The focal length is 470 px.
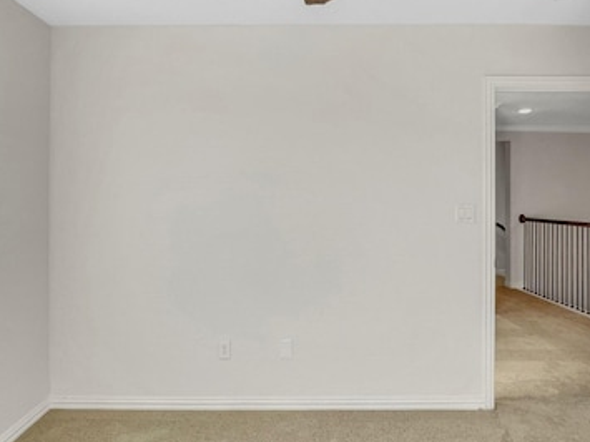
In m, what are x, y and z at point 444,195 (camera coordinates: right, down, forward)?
(0.89, -0.17, 2.82)

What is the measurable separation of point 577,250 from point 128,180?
5.02 m

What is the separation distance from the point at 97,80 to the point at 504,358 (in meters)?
3.54

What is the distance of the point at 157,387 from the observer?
2898 mm

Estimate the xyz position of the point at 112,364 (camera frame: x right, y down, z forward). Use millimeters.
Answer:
(-1118, 863, 2891)

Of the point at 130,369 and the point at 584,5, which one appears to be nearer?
the point at 584,5

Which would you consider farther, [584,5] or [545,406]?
[545,406]

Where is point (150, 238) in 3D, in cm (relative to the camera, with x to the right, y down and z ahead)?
(-89, 10, 284)

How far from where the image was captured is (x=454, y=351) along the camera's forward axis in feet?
9.47

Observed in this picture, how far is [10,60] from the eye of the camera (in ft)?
7.82

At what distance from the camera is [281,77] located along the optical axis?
2.78 metres

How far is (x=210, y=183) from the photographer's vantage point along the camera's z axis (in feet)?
9.26

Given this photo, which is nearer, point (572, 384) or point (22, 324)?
point (22, 324)

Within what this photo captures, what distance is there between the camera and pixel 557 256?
576cm

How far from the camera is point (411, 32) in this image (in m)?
2.76

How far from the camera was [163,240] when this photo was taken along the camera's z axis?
2.84 meters

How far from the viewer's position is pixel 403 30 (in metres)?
2.76

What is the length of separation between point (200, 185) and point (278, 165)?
491mm

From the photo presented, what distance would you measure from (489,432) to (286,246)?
1485 mm

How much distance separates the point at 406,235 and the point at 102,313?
191 cm

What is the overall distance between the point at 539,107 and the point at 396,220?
3.05 metres
